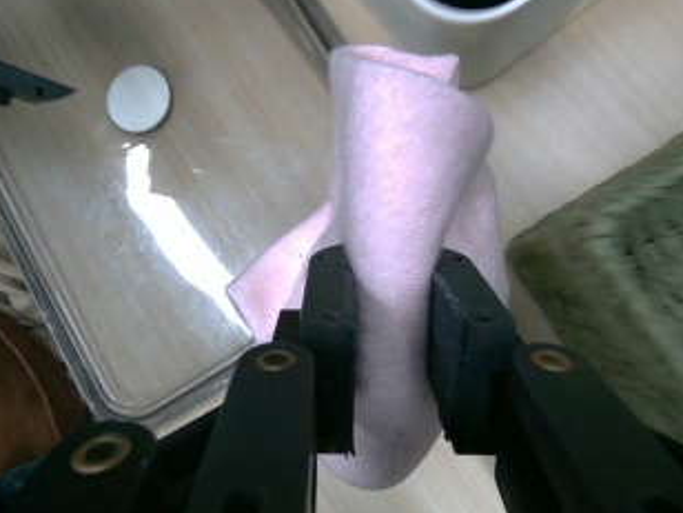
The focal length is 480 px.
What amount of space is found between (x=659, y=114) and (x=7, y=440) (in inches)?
13.85

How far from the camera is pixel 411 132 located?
0.095m

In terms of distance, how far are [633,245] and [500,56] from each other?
0.323 ft

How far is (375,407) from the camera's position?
0.103 metres

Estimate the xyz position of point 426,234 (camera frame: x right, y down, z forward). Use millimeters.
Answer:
(17, -4, 97)

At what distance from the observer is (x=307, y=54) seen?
23.7 cm

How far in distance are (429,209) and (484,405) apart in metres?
0.039

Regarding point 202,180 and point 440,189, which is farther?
point 202,180

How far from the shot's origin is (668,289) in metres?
0.203

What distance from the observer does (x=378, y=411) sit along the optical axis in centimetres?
10.3

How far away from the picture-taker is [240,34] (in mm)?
243

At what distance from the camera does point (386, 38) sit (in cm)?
23.1

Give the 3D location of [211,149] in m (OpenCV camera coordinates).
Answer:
(-0.066, -0.054, 0.243)

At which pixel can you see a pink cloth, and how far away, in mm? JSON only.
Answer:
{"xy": [406, 189], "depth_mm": 95}

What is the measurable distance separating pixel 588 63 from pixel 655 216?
75mm

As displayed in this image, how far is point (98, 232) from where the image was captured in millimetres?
251

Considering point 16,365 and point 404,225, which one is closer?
point 404,225

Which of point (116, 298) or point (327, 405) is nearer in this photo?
point (327, 405)

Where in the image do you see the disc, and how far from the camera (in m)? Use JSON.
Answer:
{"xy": [138, 98], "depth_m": 0.245}
